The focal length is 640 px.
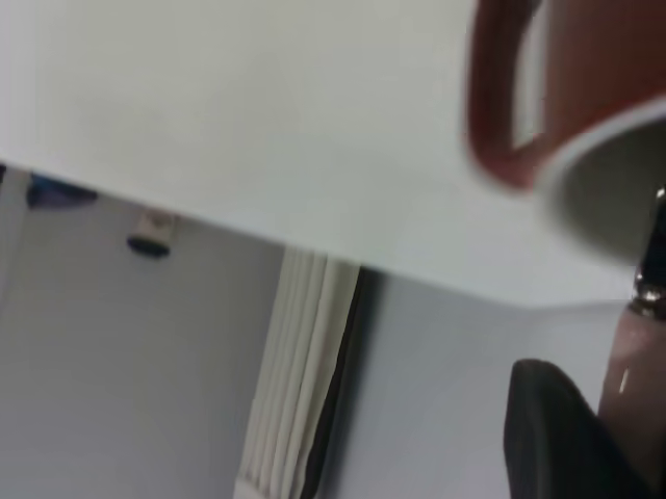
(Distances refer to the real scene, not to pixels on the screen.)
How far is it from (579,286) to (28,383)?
109.2 centimetres

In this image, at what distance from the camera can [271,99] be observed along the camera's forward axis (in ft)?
1.015

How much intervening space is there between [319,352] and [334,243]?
0.553 meters

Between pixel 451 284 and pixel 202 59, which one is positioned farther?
pixel 451 284

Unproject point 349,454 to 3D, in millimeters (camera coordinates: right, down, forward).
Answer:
(15, 324, 1046)

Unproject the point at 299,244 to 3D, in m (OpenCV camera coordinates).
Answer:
(-0.038, -0.011, 0.591)

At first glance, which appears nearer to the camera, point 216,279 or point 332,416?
point 332,416

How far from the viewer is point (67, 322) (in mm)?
1274

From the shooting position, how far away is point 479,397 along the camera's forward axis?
724mm

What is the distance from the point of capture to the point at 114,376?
1.283m

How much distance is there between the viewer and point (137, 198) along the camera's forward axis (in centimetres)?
54.0

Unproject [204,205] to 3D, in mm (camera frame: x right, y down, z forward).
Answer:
(-111, -42, 522)

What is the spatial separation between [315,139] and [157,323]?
1.052 meters

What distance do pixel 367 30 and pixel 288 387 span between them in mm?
925

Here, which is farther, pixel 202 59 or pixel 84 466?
pixel 84 466

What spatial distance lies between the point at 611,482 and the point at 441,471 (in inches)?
28.22

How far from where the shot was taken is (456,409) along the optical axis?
2.509 ft

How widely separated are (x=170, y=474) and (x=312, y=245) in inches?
35.08

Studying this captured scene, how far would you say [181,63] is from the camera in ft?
0.949

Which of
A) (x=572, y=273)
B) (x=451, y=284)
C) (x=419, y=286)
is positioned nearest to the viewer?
(x=572, y=273)

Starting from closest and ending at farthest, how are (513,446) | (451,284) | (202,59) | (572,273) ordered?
1. (513,446)
2. (202,59)
3. (572,273)
4. (451,284)

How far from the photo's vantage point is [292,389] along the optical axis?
43.07 inches

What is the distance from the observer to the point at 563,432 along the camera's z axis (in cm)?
9.6
